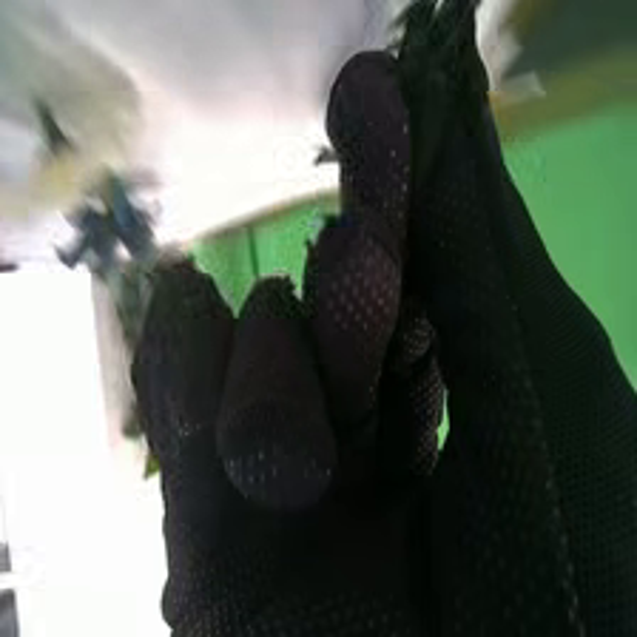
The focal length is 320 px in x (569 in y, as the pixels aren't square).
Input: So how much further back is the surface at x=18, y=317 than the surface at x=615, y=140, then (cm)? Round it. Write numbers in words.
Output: one hundred forty-five centimetres
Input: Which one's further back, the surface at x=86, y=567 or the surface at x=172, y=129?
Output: the surface at x=86, y=567
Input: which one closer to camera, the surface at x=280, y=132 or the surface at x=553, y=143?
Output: the surface at x=280, y=132
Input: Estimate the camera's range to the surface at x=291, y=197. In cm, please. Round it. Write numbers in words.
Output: twenty-seven centimetres
